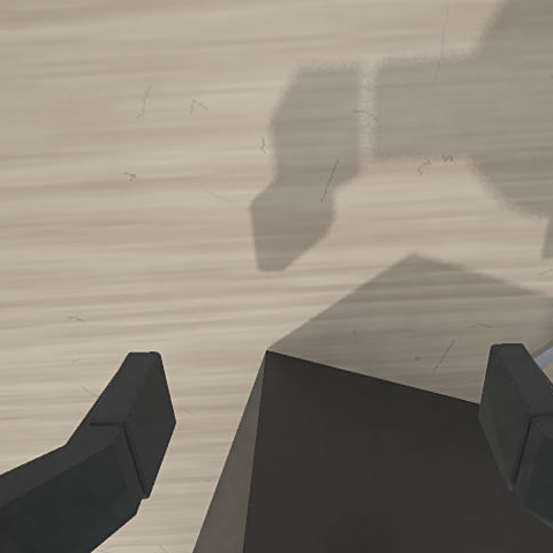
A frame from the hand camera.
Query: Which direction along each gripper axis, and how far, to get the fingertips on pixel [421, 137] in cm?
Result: 2.7 cm to the right; 5.2 cm up; 4.3 cm forward
